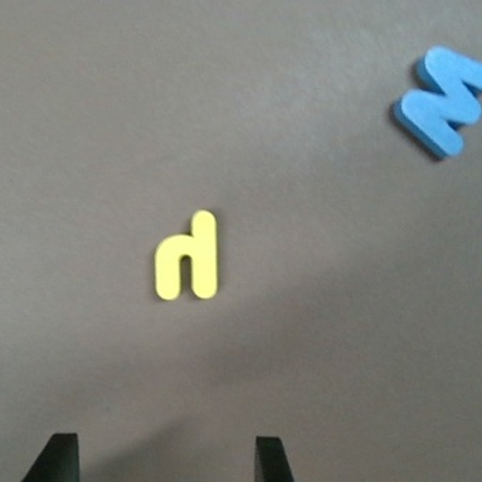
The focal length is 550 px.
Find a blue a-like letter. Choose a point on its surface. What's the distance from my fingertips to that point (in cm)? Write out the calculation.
Where the fingertips would meet: pixel (165, 480), depth ≈ 16.4 cm
Blue a-like letter: pixel (433, 114), depth ≈ 21.8 cm
Ahead = object depth − fingertip depth = 21.8 − 16.4 = 5.4 cm
Right of the fingertips ≈ 10.3 cm
Down from the fingertips ≈ -12.5 cm
Total distance = √(ahead² + right² + down²) = √(5.4² + 10.3² + (-12.5)²) = 17.1 cm
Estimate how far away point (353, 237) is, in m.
0.226
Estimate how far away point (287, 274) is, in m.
0.224
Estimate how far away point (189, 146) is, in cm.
21.7
